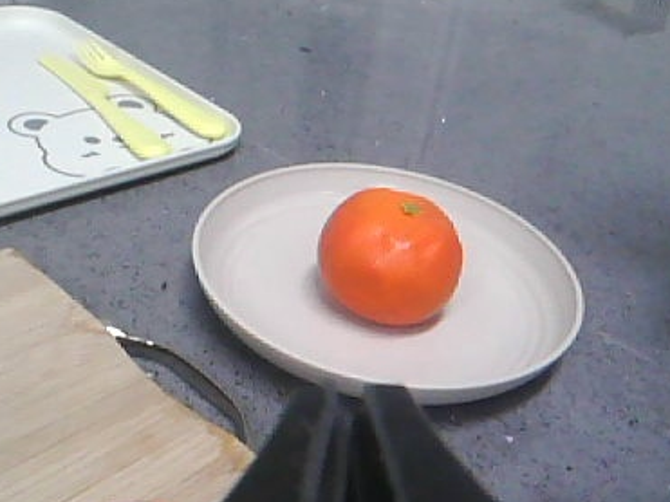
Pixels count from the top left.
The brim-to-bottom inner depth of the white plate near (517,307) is 24 millimeters.
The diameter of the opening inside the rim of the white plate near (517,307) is 187 millimeters.
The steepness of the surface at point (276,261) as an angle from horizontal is 9°.
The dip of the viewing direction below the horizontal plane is 32°.
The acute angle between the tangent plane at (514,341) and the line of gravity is 74°.
